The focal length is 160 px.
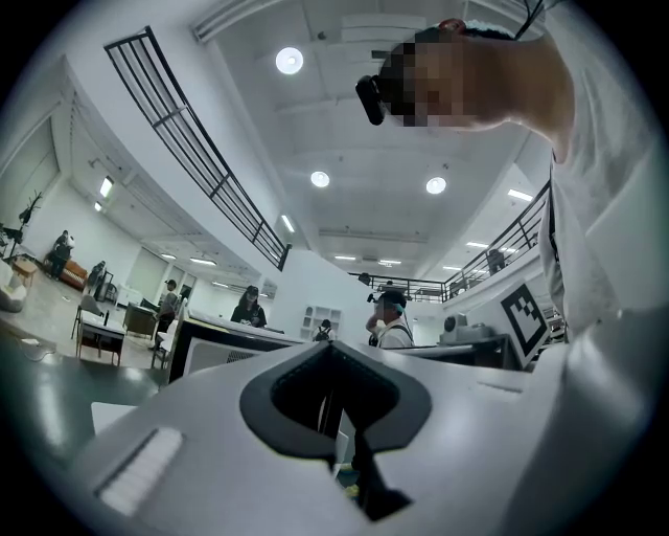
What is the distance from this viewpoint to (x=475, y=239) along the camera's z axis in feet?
17.570

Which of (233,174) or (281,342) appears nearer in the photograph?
(281,342)

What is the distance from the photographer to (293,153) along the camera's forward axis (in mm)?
4306

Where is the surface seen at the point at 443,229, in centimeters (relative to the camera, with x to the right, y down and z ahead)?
(477.2, -138.4, 566.0)

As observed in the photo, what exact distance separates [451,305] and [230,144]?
7.841 metres

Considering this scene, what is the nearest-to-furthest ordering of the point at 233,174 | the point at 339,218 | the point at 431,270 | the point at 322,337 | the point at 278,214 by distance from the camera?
the point at 233,174 < the point at 322,337 < the point at 278,214 < the point at 339,218 < the point at 431,270

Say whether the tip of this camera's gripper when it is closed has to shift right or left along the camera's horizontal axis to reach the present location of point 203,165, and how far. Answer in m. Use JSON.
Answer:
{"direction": "left", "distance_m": 2.264}

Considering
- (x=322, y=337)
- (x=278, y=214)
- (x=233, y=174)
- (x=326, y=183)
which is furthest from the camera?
(x=278, y=214)

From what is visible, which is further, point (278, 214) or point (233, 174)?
point (278, 214)

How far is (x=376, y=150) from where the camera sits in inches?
150.91

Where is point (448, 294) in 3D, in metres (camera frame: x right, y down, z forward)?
(4.938, 1.318, 5.527)

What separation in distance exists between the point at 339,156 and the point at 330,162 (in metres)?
0.353

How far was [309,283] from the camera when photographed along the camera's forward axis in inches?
187.19

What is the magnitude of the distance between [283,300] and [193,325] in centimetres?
457.3

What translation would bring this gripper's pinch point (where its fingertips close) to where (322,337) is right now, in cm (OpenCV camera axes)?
(-17.9, 175.4, 347.1)

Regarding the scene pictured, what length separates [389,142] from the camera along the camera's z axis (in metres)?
3.559

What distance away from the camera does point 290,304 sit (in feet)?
14.611

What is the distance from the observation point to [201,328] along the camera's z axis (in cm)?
21.6

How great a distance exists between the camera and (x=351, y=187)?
512.8 centimetres

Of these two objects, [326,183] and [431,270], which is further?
[431,270]

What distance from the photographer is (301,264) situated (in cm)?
513.9

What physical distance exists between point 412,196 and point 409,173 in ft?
2.974

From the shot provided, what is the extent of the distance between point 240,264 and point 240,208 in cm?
133.7

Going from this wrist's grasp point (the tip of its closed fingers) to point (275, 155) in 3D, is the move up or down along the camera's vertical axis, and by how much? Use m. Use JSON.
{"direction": "up", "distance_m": 3.112}

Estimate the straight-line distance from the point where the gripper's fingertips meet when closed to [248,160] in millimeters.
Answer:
4498

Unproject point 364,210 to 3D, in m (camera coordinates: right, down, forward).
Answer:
(1.361, -2.040, 5.917)

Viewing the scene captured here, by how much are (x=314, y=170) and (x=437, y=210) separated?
15.355 ft
